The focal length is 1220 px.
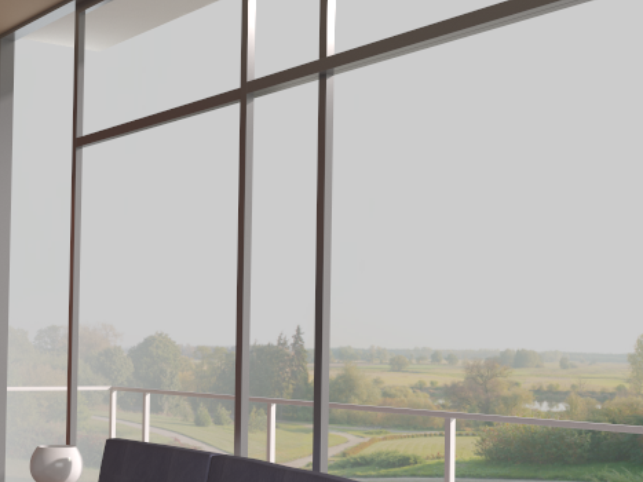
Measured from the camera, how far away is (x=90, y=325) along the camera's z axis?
951 inches

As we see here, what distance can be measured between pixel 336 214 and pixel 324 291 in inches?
767

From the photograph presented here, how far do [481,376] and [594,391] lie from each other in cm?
217

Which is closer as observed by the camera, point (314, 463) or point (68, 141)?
point (314, 463)

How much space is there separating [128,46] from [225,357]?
6.50 metres

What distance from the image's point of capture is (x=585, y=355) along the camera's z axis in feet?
77.2

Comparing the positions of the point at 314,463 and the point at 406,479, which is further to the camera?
the point at 406,479

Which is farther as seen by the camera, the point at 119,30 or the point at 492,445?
the point at 492,445

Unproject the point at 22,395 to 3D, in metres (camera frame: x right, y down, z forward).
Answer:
(-5.95, 3.08, 24.10)

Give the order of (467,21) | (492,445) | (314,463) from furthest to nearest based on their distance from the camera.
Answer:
(492,445)
(314,463)
(467,21)

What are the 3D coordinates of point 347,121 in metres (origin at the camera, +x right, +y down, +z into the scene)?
(0.51, -2.33, 24.21)

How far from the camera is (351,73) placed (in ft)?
79.7

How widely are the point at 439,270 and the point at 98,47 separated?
661 inches

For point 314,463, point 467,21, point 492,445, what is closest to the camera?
point 467,21

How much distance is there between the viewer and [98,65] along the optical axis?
24606 millimetres

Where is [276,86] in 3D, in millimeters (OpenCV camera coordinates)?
(-180, -610, 4869)

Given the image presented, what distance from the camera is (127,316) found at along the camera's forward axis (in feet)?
79.1

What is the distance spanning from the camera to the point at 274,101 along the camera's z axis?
24.3m

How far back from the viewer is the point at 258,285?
24.0 meters

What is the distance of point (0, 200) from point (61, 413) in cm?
1755

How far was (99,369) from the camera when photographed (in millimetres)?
24062

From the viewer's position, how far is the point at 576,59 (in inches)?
947

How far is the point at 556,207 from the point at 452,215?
2.02 meters
